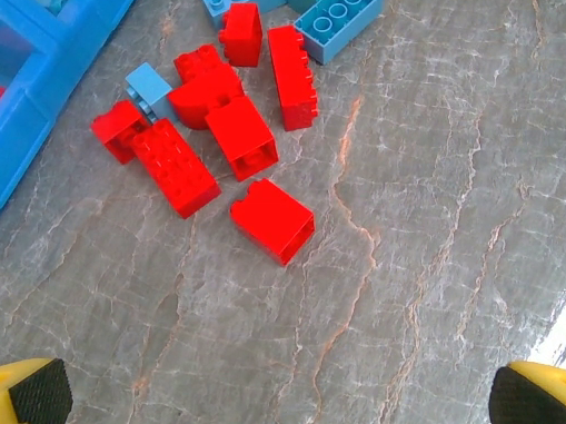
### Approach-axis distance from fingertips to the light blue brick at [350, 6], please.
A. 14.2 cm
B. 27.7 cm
B.

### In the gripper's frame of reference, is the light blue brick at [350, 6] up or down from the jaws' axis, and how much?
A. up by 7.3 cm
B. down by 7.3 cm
A.

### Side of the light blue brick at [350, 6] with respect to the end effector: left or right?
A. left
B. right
B.

